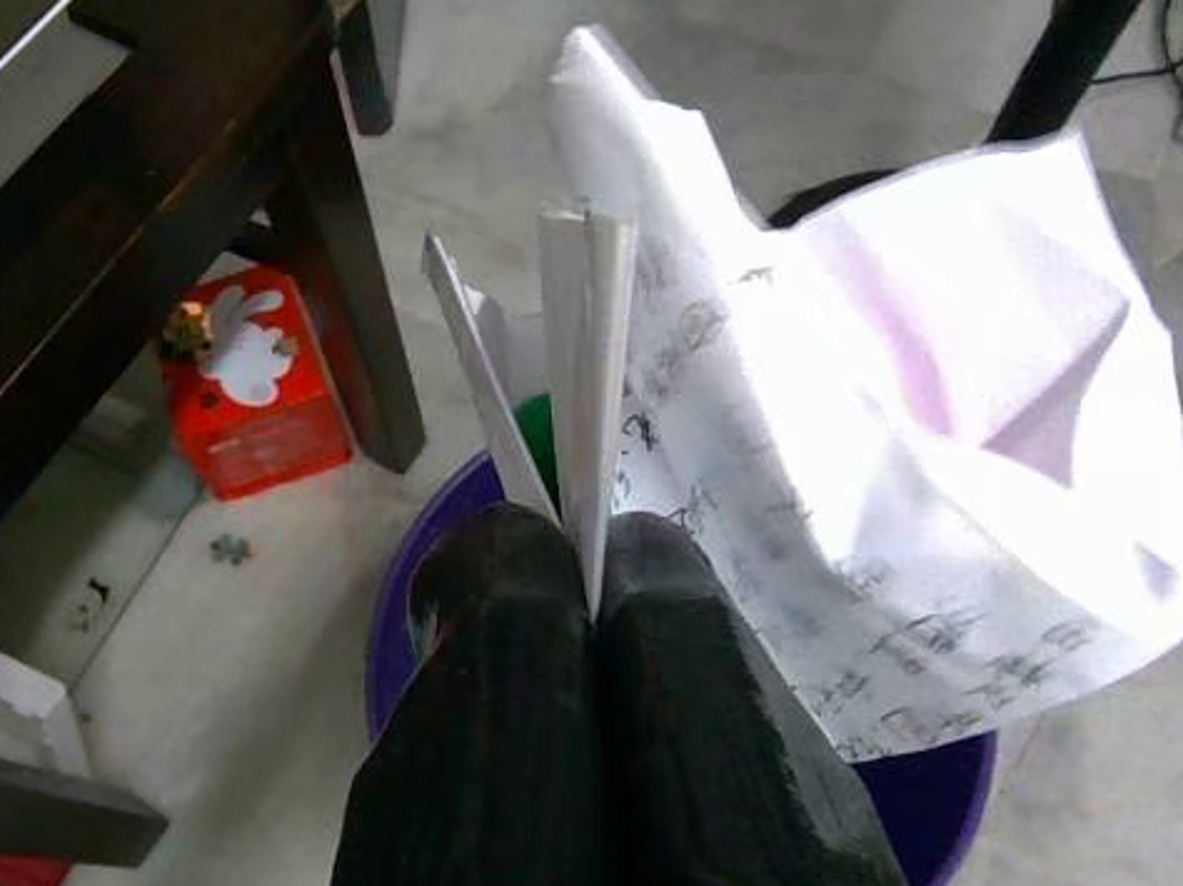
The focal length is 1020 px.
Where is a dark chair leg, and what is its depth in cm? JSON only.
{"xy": [318, 208], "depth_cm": 51.1}
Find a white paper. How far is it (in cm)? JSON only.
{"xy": [984, 315], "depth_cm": 12.3}
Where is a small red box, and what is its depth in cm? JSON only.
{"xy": [258, 420], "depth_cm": 72.2}
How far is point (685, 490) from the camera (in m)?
0.120
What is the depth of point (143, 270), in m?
0.398
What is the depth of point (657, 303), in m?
0.109
